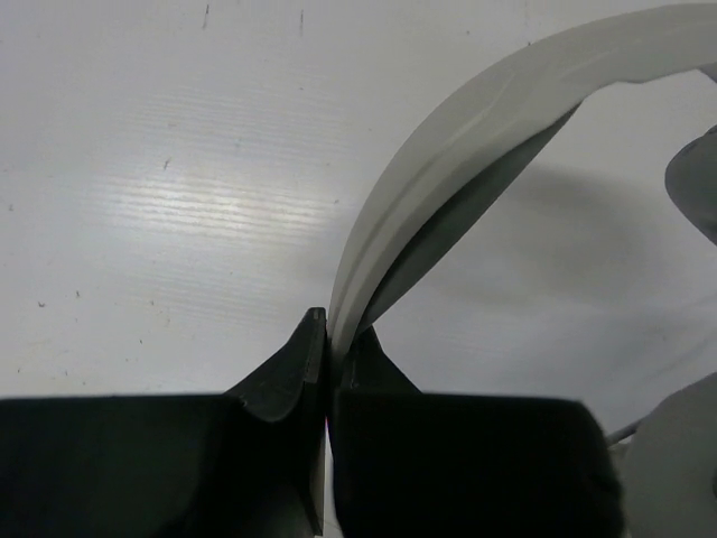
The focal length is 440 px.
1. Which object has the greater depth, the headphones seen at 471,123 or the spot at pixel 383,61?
The spot at pixel 383,61
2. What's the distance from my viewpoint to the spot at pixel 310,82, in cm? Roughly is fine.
31 cm
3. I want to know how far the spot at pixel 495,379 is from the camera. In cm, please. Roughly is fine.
33 cm
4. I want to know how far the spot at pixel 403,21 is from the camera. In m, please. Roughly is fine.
0.31 m
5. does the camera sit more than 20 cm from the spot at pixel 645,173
Yes
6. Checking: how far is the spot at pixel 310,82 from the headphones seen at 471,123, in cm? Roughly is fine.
24 cm
